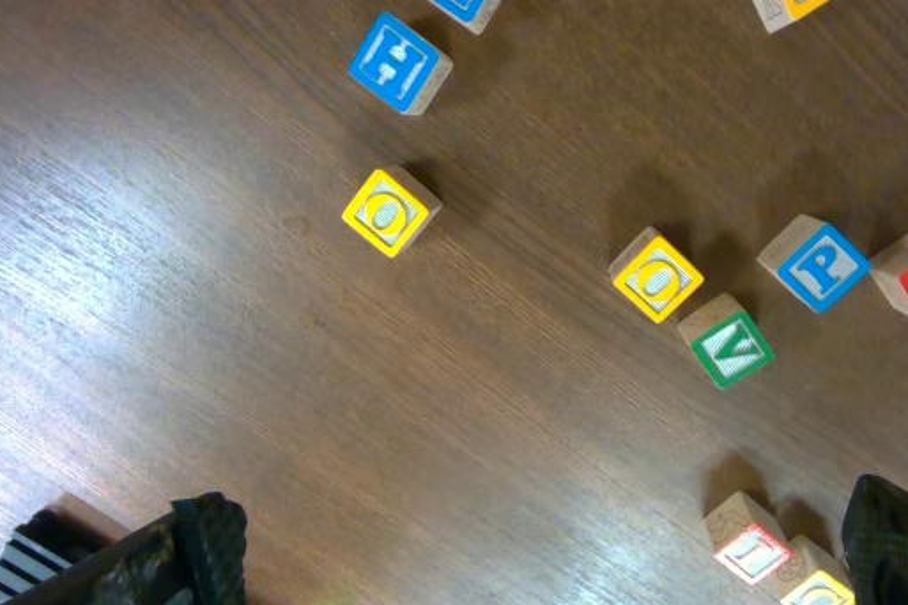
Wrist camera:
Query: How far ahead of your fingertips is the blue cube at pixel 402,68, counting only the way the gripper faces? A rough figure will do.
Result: 19 centimetres
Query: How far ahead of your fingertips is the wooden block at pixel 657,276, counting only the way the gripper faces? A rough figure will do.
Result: 17 centimetres
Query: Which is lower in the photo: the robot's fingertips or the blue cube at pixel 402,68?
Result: the robot's fingertips
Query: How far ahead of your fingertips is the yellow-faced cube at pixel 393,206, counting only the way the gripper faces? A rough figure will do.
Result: 19 centimetres
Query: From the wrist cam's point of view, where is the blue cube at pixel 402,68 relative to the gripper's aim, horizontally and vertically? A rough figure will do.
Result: left 5 centimetres, up 6 centimetres
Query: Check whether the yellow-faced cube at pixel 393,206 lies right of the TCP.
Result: no
